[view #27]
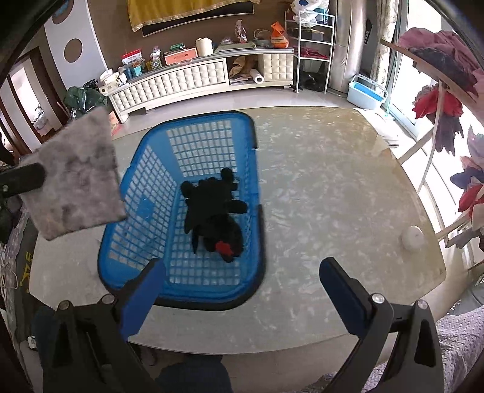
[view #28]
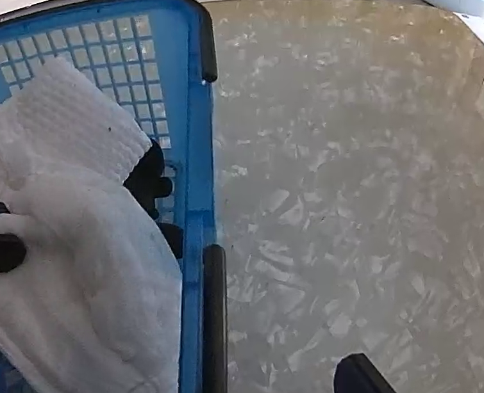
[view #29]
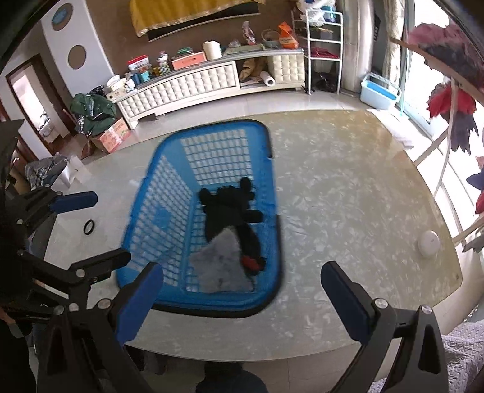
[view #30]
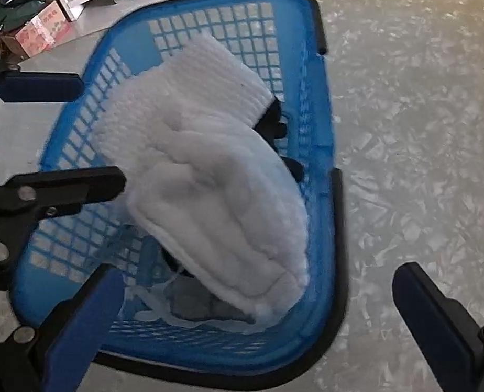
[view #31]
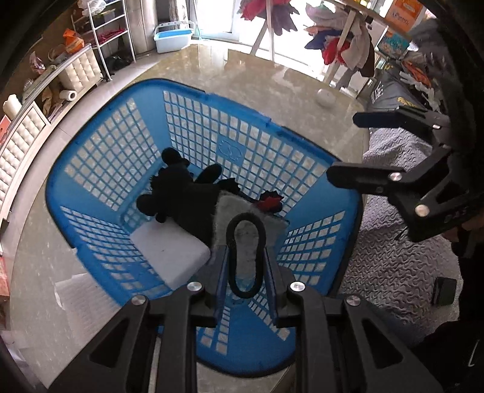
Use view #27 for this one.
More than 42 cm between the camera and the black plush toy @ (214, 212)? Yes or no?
no
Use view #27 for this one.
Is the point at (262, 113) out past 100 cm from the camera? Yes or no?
no
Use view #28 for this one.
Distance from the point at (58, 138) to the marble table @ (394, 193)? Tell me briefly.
About 24.3 cm apart.
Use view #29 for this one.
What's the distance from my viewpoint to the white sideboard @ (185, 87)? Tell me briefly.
Around 143.8 cm.
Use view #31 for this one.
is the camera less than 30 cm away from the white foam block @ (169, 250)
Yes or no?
yes
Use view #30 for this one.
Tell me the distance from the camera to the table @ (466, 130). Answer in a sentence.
That's 27.2 cm.
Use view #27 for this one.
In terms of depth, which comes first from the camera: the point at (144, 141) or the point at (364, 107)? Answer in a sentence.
It's the point at (144, 141).
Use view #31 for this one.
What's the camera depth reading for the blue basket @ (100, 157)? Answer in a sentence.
The depth is 16.1 cm.
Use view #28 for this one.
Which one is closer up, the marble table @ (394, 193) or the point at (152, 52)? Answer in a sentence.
The point at (152, 52) is in front.
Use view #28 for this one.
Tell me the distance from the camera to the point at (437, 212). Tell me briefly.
Roughly 28.8 cm.
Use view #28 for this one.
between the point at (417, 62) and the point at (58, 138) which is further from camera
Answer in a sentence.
The point at (417, 62) is further away.
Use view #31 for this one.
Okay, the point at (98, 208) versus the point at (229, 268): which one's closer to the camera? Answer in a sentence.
The point at (229, 268) is nearer.
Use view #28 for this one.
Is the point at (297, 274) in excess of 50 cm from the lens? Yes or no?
no
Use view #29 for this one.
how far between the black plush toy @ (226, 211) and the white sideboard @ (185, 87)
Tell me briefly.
Best guess: 159.2 cm.
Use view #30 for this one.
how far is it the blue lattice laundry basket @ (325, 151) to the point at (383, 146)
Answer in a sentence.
My estimate is 17.3 cm.
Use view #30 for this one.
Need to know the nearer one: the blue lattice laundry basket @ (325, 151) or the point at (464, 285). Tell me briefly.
Looks like the blue lattice laundry basket @ (325, 151).
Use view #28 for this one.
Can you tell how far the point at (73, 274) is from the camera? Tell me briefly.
About 15.4 cm from the camera.
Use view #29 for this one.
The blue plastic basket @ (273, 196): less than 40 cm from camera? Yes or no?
yes
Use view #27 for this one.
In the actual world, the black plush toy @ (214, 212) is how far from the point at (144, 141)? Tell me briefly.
Estimated: 16.5 cm.
